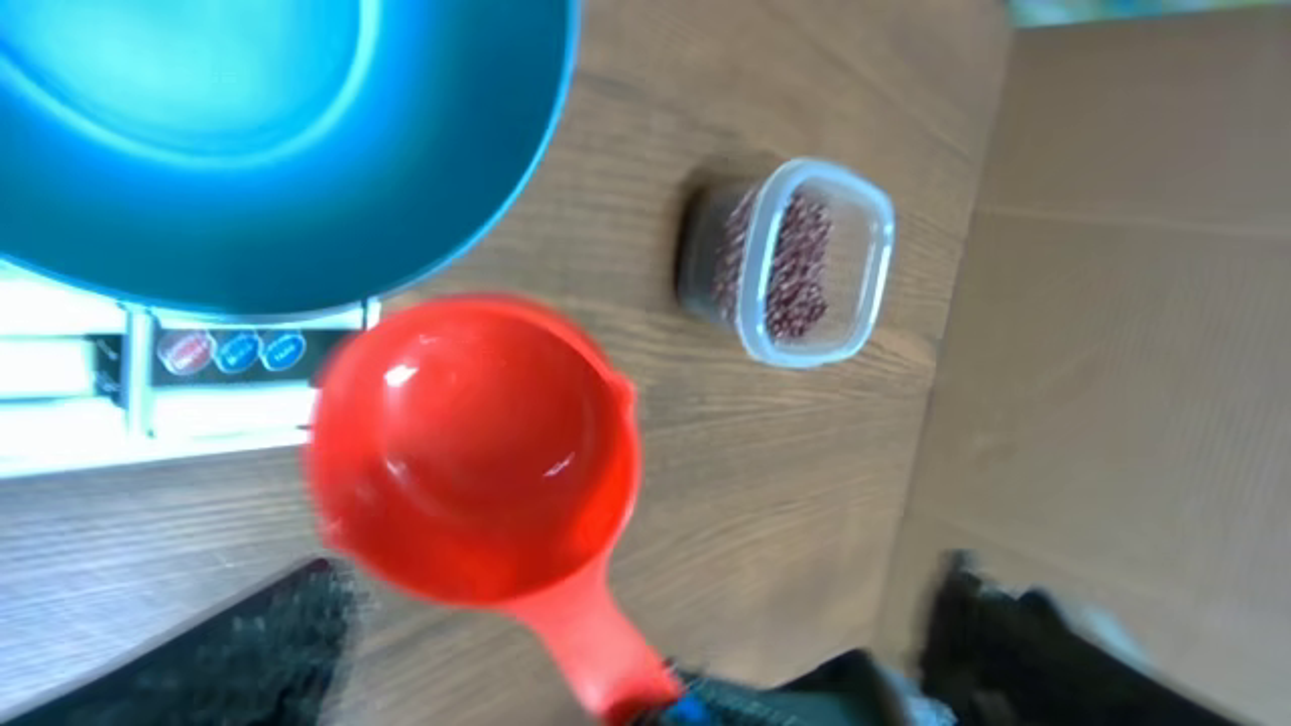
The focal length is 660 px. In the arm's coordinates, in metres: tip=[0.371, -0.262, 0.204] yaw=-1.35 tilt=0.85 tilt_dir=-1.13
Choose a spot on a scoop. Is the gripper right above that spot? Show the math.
Scoop: pixel (473, 454)
Going straight down, the gripper lands at: (402, 456)
Gap right in the image: about 0.012 m
Gap up in the image: about -0.001 m
Image right, in the arm's axes = (cos(yaw), sin(yaw)) = (cos(-1.35), sin(-1.35)) = (0.219, -0.976)
Image up, in the arm's axes = (-sin(yaw), cos(yaw)) = (0.976, 0.219)
Move = gap right * image right + gap up * image up = 0.012 * (0.219, -0.976) + (-0.001) * (0.976, 0.219) = (0.002, -0.012) m
Goal = tip + move = (0.371, -0.262) + (0.002, -0.012) = (0.373, -0.274) m
Distance to move = sqrt(0.002^2 + (-0.012)^2) = 0.012 m
Lined up (within 0.02 m)? 0.012 < 0.02, so yes
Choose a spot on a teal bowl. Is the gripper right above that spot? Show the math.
Teal bowl: pixel (271, 152)
Going straight down, the gripper lands at: (402, 456)
Gap right in the image: about 0.016 m, ignoring height (the point only appears left of the landing spot because of the viewpoint)
Gap up in the image: about 0.064 m
Image right, in the arm's axes = (cos(yaw), sin(yaw)) = (cos(-1.35), sin(-1.35)) = (0.219, -0.976)
Image up, in the arm's axes = (-sin(yaw), cos(yaw)) = (0.976, 0.219)
Move = gap right * image right + gap up * image up = 0.016 * (0.219, -0.976) + 0.064 * (0.976, 0.219) = (0.066, -0.002) m
Goal = tip + move = (0.371, -0.262) + (0.066, -0.002) = (0.437, -0.264) m
Distance to move = sqrt(0.066^2 + (-0.002)^2) = 0.066 m
Lined up (within 0.02 m)? 0.066 >= 0.02, so no
